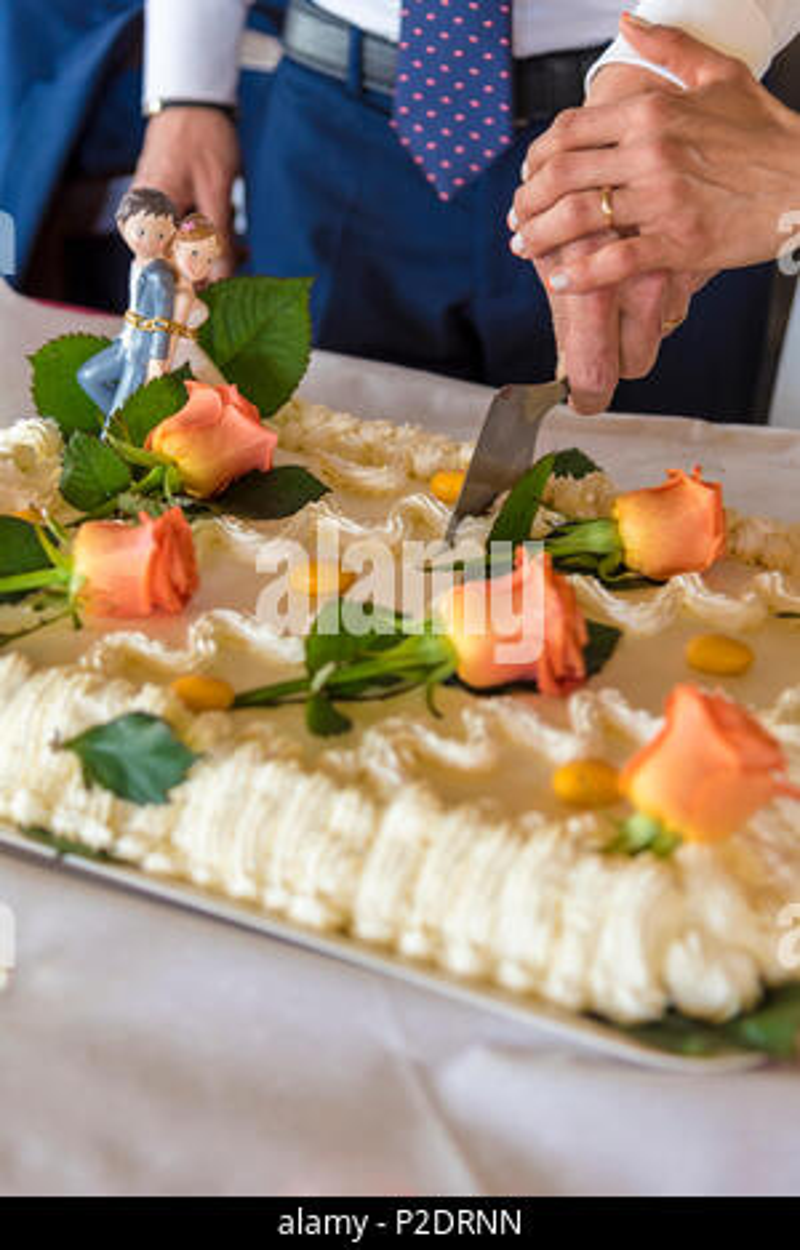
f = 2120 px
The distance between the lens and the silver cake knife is 1.14 metres.
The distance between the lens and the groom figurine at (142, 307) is 1.13 metres.
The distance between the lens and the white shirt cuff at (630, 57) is 1.23 metres.
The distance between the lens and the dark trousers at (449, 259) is 1.51 metres.
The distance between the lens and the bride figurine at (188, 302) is 1.13 metres.
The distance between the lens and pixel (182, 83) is 1.56 metres.
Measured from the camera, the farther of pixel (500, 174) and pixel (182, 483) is pixel (500, 174).
